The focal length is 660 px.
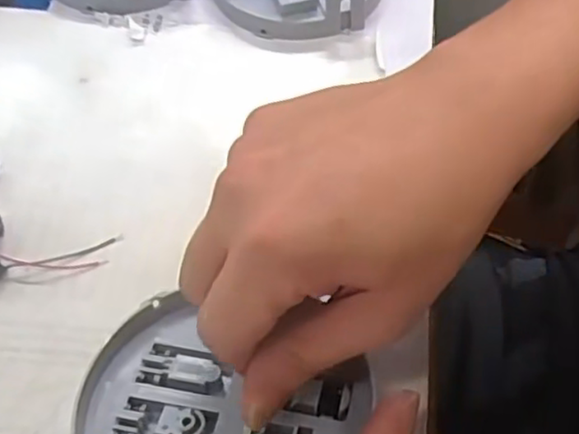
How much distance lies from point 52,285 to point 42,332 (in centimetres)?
2.2

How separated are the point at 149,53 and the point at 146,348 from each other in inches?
7.11

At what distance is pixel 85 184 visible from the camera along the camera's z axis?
1.095 ft

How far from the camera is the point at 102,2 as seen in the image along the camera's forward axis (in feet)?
1.273

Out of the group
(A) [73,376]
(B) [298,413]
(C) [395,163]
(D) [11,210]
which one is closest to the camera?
(C) [395,163]

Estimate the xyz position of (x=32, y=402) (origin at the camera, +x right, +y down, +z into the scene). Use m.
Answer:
(-0.101, 0.074, 0.280)

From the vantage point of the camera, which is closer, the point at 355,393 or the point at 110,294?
the point at 355,393

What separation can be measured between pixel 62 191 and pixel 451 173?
20.6 centimetres

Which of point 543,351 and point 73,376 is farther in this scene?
point 543,351

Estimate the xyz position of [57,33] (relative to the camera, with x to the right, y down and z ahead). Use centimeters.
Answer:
(-12.8, -10.3, 39.0)

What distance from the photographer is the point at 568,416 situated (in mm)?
373

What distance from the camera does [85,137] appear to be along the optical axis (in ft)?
1.145

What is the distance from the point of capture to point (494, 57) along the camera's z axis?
21.8cm

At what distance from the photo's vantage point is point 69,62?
0.375m

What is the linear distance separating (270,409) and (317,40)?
0.227 metres

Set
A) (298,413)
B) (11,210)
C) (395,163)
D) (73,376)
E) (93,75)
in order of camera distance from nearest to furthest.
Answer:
1. (395,163)
2. (298,413)
3. (73,376)
4. (11,210)
5. (93,75)

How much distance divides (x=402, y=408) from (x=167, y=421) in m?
0.084

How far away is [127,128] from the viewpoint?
0.352 meters

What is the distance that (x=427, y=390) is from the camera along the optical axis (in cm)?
26.5

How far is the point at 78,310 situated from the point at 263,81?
0.152 metres

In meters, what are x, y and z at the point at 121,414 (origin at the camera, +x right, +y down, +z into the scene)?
(-0.060, 0.072, 0.250)

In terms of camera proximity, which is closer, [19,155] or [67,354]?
[67,354]

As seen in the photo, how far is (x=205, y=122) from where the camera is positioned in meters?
0.356
